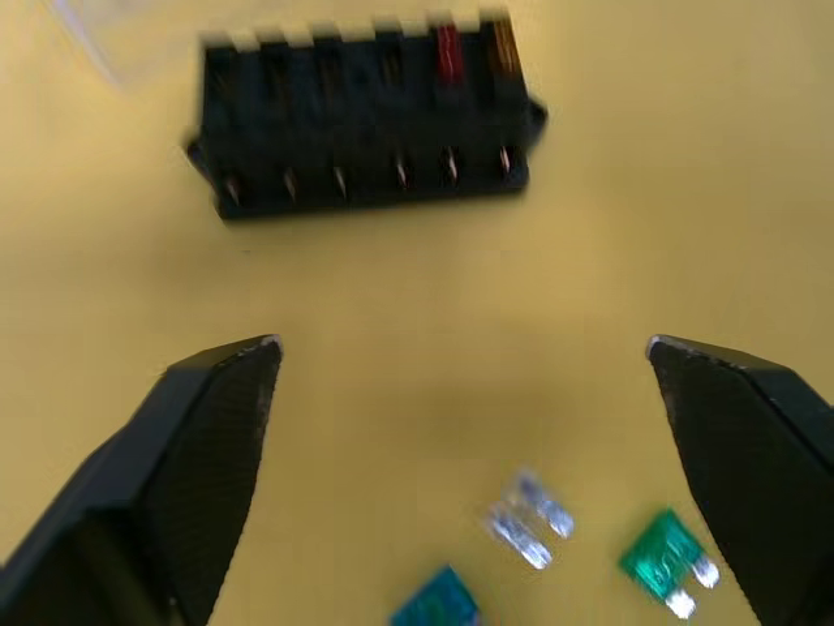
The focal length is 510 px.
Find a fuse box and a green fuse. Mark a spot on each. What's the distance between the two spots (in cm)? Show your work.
Fuse box: pixel (366, 124), depth ≈ 13.0 cm
Green fuse: pixel (667, 562), depth ≈ 11.2 cm
Gap across the image ≈ 12.4 cm
Depth gap = 13.0 - 11.2 = 1.8 cm
Distance = √(gap across the image² + depth gap²) = √(12.4² + 1.8²) = 12.5 cm
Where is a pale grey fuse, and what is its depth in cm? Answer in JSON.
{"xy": [517, 536], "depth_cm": 11.6}
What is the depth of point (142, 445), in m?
0.061
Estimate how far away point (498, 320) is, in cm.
13.7
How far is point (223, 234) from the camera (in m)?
0.152
